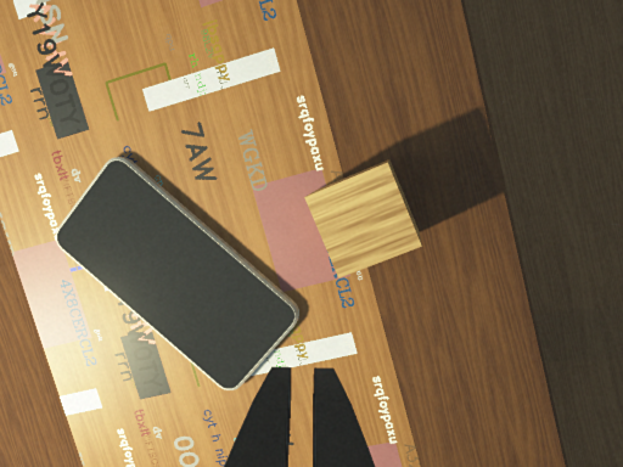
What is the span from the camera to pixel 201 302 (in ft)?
1.280

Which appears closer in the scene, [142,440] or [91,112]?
[91,112]

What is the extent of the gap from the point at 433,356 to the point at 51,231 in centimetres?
26.3

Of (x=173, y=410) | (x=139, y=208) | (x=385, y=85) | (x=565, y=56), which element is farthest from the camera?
(x=565, y=56)

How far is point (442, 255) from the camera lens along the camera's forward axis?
372 mm

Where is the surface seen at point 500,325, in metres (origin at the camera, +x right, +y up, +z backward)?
(0.116, -0.056, -0.373)

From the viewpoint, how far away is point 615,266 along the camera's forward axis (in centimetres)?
112.9

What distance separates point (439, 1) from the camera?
35.0 cm

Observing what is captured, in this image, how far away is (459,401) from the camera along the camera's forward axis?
1.261 feet

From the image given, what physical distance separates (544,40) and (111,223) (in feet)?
3.100

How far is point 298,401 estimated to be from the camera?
15.74 inches

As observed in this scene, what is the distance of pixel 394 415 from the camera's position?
392 mm

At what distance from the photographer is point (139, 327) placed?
1.340 ft

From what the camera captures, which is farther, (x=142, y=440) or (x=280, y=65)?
(x=142, y=440)

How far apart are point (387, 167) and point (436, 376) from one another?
0.145 m

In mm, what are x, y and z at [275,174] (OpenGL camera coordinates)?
(-22, 37, -379)

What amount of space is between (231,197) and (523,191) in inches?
34.27

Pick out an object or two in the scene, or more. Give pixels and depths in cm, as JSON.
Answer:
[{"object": "block", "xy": [364, 219], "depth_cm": 32.7}, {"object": "phone", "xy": [175, 274], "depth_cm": 39.0}]
